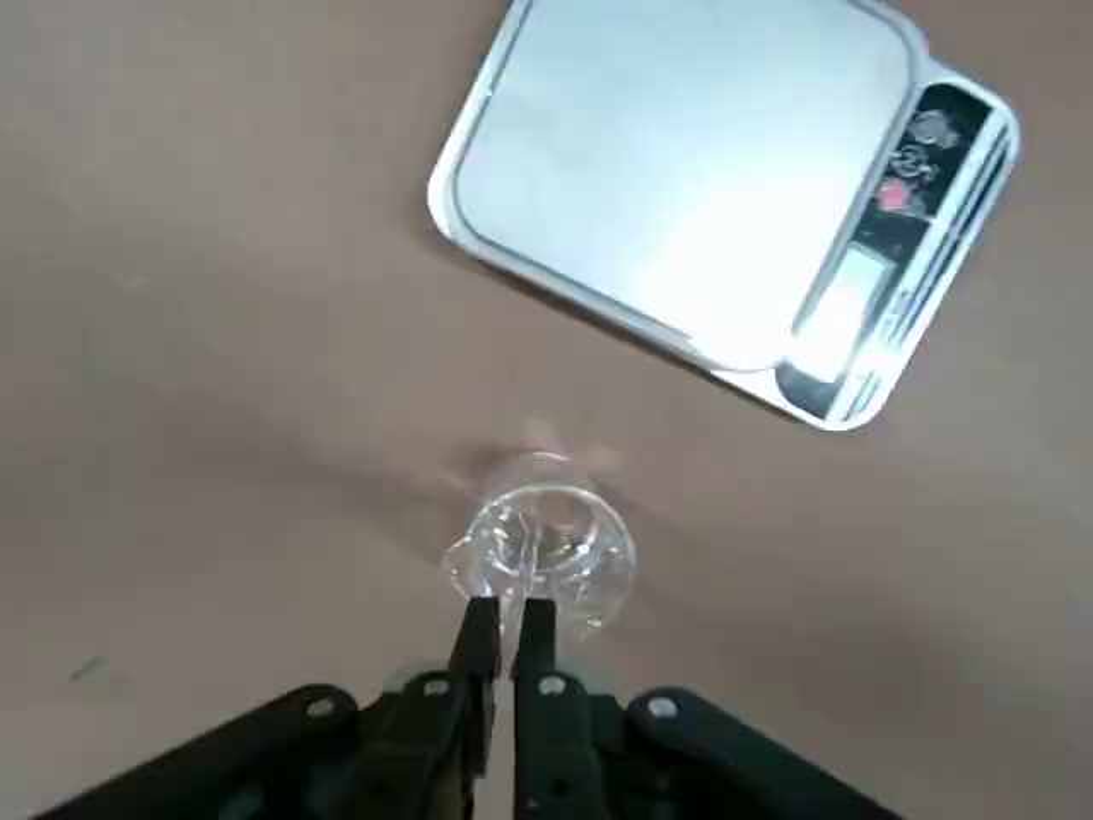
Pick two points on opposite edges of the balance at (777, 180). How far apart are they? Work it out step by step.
True size ≈ 20.2 cm
Endpoints: (495, 39), (958, 271)
Size in the image = √((958 - 495)² + (271 - 39)²) = 518 px
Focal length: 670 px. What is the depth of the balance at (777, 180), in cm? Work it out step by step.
Depth = focal length · true size / size in the image = 670 · 20.2 / 518 = 26.1 cm
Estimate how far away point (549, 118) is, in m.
0.239
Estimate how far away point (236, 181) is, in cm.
26.9
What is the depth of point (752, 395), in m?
0.290
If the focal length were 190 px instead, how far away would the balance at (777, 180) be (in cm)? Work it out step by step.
Depth = focal length · true size / size in the image = 190 · 20.2 / 518 = 7.4 cm
